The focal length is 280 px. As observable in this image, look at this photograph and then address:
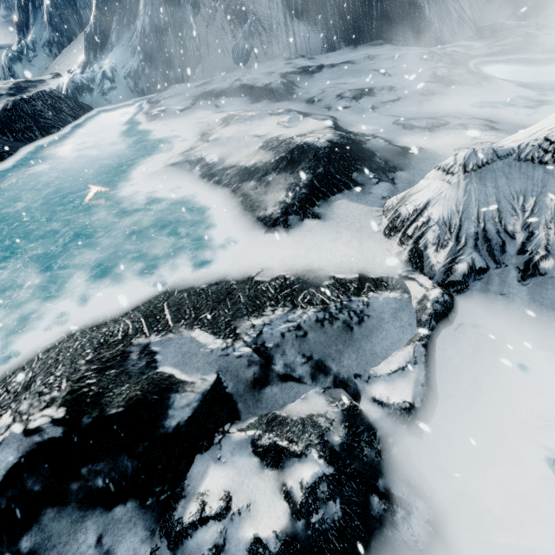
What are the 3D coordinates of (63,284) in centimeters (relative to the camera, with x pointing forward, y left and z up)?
(545, 420, -14)

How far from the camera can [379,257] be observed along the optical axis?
187 inches

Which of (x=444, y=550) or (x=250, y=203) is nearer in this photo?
(x=444, y=550)

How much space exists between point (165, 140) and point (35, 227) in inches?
214

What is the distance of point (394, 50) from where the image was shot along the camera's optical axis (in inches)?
620

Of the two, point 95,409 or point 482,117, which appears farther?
point 482,117

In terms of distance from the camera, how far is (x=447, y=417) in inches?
120

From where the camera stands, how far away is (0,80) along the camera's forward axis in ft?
77.8

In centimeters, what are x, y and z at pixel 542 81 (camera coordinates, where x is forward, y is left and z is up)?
(1154, -1102, 817)

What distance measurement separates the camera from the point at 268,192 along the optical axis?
20.6ft

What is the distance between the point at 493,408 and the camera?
10.2ft

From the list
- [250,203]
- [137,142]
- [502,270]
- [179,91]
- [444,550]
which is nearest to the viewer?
[444,550]

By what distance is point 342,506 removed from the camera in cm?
230

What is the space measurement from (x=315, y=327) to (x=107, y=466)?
8.25ft

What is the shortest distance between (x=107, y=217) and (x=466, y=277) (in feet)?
25.6

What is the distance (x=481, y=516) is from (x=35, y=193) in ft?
40.0

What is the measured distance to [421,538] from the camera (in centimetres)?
239

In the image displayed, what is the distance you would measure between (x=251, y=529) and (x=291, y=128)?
893cm

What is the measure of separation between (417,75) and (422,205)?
438 inches

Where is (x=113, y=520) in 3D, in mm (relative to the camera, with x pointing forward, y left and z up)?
(2271, 1345, -1991)

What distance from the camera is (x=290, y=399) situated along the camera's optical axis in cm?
304

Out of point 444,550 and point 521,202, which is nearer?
point 444,550

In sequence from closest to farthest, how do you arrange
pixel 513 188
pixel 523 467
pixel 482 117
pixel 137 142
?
pixel 523 467
pixel 513 188
pixel 482 117
pixel 137 142
